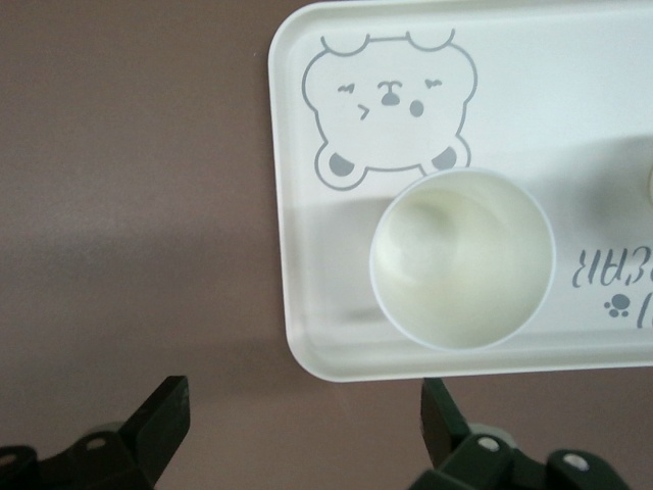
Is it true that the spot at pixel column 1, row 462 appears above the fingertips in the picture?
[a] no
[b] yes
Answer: a
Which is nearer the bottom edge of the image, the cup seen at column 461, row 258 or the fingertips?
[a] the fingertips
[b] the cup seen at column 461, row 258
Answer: a
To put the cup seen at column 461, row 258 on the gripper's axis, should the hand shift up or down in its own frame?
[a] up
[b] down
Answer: a
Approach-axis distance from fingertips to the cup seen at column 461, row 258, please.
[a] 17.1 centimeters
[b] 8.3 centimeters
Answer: b
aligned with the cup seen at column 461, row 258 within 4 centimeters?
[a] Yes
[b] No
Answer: b
